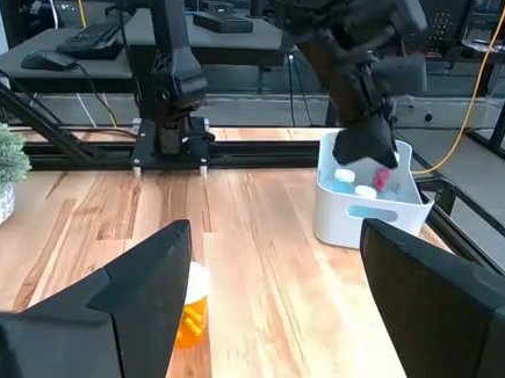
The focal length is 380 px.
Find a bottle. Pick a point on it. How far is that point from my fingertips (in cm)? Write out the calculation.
Where the fingertips would meet: at (282, 234), depth ≈ 10.9 cm
Bottle: at (194, 315), depth ≈ 32.6 cm
Ahead = object depth − fingertip depth = 32.6 − 10.9 = 21.7 cm
Right of the fingertips ≈ -5.6 cm
Down from the fingertips ≈ 10.8 cm
Straight-line distance = √(ahead² + right² + down²) = √(21.7² + (-5.6)² + 10.8²) = 24.9 cm
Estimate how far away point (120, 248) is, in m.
0.452
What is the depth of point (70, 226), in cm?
48.1
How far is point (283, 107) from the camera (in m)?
3.499
